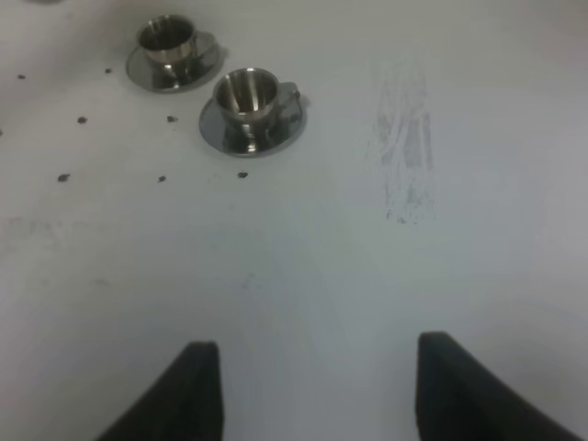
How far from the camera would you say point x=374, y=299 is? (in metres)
I'd say 0.382 m.
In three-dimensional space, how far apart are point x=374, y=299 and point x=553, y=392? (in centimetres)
About 12.0 cm, straight-line.
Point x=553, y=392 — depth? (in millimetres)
Looks like 333 mm.
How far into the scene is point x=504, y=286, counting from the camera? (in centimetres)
Roughly 37.8 cm.
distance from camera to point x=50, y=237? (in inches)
That's 17.5 in.
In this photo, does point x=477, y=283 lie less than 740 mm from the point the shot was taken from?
yes
